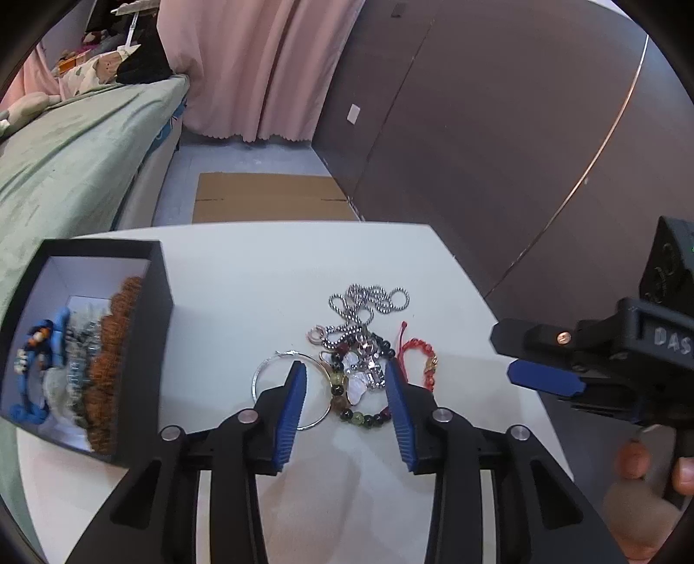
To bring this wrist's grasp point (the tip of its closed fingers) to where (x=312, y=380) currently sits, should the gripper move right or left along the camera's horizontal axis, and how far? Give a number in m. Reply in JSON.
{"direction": "left", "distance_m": 0.022}

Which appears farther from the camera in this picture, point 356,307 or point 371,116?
point 371,116

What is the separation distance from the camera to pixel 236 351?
0.157m

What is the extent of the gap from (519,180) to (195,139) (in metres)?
1.649

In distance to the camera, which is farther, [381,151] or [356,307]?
[381,151]

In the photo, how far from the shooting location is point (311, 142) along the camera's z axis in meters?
1.511

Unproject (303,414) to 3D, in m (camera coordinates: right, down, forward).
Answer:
(-0.026, 0.070, 0.146)

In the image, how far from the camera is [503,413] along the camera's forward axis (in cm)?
18.4

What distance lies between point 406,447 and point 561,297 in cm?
57.6

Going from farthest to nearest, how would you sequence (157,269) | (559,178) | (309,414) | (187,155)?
(187,155) → (559,178) → (309,414) → (157,269)

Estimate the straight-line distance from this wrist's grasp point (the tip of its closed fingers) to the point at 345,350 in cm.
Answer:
4.9

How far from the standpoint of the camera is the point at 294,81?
1.059 meters

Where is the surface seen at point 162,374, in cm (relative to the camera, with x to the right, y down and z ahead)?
(-11.2, 4.7, 12.7)

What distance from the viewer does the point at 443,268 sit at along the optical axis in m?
0.283

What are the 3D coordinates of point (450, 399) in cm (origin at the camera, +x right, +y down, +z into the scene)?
(7.9, 7.9, 18.2)

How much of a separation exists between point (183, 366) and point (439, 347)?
19.3cm

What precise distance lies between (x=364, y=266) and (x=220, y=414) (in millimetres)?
174

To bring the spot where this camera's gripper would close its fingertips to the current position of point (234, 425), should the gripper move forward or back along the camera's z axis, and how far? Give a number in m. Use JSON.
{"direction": "back", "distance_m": 0.061}

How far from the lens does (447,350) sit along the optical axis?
0.696 ft

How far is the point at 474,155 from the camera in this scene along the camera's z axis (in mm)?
587

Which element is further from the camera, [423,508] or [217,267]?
[217,267]

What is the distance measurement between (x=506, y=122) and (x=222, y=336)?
73.7cm

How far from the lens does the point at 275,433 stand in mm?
71

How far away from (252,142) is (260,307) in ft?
5.187

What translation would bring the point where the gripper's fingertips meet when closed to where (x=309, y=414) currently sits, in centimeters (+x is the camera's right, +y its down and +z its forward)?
(-2.2, 3.6, 1.7)

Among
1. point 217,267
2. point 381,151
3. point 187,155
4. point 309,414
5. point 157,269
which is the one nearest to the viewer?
point 157,269

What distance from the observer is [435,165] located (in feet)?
2.343
